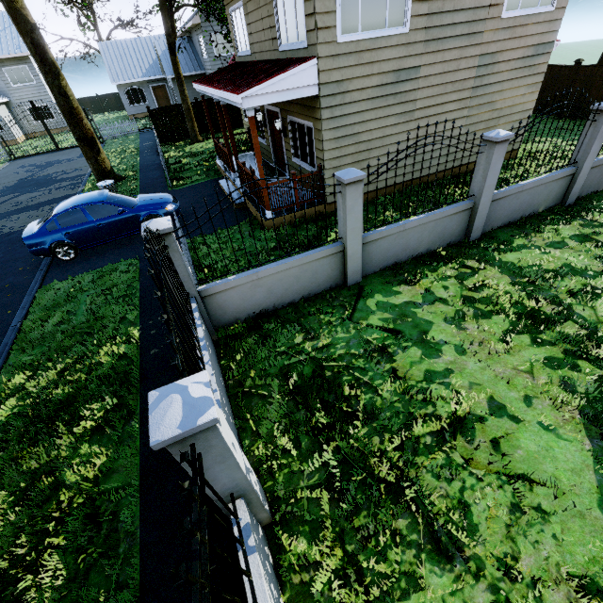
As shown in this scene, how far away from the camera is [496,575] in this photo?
296cm

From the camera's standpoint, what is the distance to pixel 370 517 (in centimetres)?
342

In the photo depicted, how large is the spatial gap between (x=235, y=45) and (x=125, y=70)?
27690 millimetres

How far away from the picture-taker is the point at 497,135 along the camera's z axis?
593 centimetres

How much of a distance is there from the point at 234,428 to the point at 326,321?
2554 mm

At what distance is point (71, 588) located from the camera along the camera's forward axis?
10.8ft

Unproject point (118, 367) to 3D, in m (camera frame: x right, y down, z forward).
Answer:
(-3.40, 1.23, 5.60)

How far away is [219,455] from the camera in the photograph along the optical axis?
2334mm

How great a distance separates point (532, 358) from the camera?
4660mm

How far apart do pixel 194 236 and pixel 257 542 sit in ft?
28.1

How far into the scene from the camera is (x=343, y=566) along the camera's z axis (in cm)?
312

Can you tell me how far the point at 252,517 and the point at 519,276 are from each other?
650 centimetres

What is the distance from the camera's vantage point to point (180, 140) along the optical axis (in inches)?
836

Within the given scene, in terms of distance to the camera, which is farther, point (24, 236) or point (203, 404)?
point (24, 236)

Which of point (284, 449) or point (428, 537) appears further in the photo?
point (284, 449)

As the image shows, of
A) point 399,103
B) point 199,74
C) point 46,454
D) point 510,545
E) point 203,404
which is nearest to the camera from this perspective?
point 203,404

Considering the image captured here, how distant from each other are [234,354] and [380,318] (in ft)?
9.14

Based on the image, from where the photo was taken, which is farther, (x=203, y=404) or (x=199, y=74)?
(x=199, y=74)

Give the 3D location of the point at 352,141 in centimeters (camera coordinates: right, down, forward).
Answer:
(144, -449, 848)

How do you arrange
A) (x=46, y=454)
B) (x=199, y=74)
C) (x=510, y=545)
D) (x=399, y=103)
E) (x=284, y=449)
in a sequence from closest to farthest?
(x=510, y=545), (x=284, y=449), (x=46, y=454), (x=399, y=103), (x=199, y=74)

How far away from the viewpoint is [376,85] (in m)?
7.88

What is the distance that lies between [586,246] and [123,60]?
137 ft

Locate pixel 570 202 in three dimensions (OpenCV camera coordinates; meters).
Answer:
(7.28, -2.69, 8.16)
